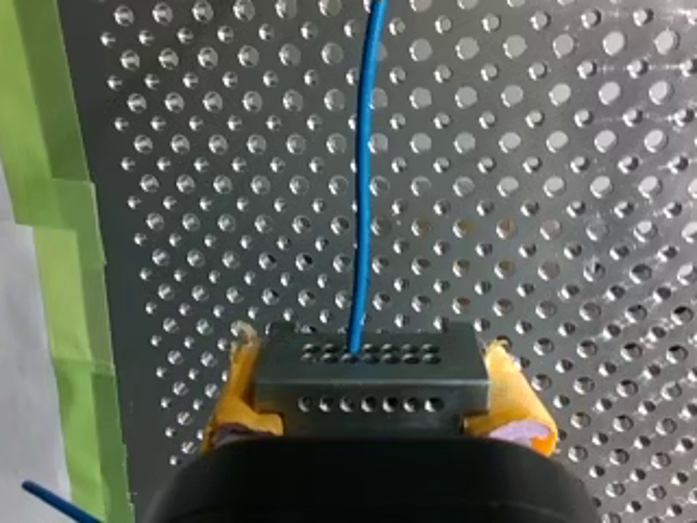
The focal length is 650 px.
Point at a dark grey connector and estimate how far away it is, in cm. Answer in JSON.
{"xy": [369, 384], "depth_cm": 11.3}
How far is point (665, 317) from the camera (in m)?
0.306
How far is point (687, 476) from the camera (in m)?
0.333
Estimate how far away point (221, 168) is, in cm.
32.5
